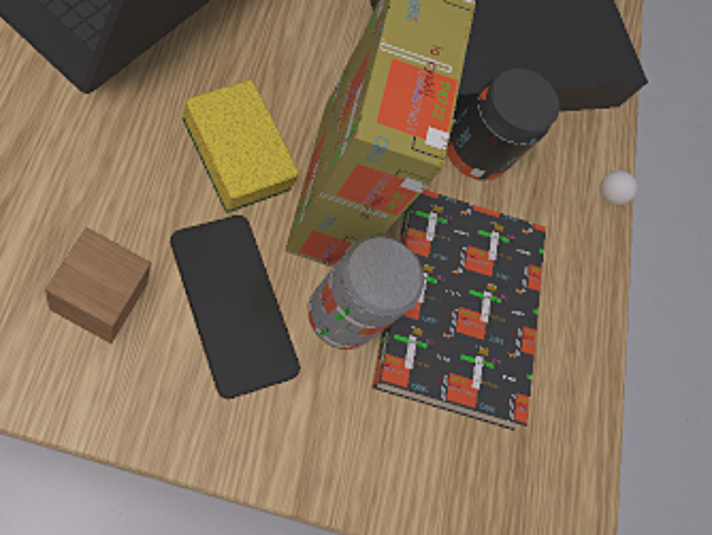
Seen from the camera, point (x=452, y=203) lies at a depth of 30.8 inches.
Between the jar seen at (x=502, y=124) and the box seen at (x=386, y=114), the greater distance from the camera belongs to the jar.
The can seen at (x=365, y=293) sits 24.4 inches from the camera.
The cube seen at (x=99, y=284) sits 24.4 inches from the camera.
